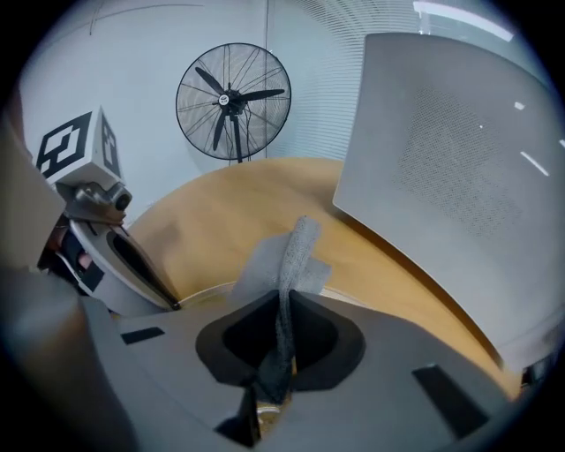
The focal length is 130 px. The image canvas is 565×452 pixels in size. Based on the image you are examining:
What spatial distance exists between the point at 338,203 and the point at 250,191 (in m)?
0.18

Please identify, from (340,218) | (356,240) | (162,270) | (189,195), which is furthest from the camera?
(189,195)

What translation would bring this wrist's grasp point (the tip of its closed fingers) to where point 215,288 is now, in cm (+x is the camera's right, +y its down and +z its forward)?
(-6.0, 0.9, 1.2)

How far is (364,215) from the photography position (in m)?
0.17

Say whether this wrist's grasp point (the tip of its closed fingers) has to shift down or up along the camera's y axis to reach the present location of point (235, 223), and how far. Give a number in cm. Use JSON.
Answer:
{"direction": "up", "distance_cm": 5.7}

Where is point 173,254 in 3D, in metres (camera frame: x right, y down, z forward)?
(-0.147, 0.038, 0.148)

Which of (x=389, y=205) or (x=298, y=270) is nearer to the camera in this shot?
(x=298, y=270)

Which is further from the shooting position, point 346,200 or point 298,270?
point 346,200

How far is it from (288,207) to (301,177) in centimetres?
15.5

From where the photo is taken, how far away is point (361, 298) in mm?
115

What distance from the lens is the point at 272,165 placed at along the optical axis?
430 millimetres

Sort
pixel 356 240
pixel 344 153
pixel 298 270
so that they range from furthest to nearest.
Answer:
1. pixel 344 153
2. pixel 356 240
3. pixel 298 270

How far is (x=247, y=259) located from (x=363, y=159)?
0.19 metres

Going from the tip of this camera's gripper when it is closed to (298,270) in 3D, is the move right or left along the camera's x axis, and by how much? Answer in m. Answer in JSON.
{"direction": "right", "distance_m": 0.020}

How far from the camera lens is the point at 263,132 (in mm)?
766

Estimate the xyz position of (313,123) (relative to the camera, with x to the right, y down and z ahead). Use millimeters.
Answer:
(201, -667, 725)

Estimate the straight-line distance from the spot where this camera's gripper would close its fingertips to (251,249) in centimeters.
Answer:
6.9

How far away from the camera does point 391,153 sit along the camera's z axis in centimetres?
11.0

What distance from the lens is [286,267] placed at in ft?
0.34

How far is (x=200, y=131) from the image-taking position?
698 mm

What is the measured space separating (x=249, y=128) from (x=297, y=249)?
995mm

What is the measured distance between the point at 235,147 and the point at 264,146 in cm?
22.9

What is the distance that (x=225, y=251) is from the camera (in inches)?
6.25

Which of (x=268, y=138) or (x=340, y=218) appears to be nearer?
(x=340, y=218)

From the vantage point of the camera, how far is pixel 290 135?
2.958 ft

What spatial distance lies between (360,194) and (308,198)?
0.11 metres

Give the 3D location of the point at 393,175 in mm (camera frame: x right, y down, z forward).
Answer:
(122, -57, 118)
